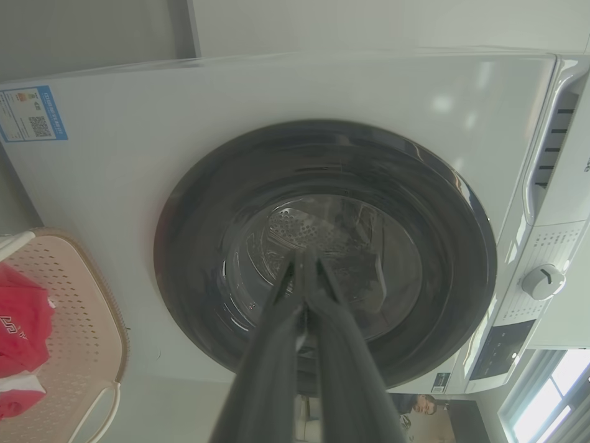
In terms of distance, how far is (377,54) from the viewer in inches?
13.58

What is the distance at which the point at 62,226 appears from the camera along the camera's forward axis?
505 millimetres

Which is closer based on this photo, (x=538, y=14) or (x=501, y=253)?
(x=501, y=253)

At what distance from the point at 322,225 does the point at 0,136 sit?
0.482 metres

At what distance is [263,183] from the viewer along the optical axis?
1.299 ft

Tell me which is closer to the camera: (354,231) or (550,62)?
(550,62)

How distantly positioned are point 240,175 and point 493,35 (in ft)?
3.022

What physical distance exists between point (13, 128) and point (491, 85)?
61.6 centimetres

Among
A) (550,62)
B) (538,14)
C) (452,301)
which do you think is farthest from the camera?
(538,14)

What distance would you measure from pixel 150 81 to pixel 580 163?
0.534 metres

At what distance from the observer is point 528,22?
816 mm

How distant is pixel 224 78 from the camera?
0.359 metres

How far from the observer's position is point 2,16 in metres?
0.466

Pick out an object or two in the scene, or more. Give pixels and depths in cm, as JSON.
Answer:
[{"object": "control dial", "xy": [543, 282], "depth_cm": 42.9}]

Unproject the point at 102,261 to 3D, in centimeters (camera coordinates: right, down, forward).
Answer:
(-32.9, 6.8, 52.9)

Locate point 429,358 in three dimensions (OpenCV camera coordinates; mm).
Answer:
(218, 220, 468)

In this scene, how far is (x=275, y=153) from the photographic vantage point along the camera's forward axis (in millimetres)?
368

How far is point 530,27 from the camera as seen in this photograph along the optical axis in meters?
0.823
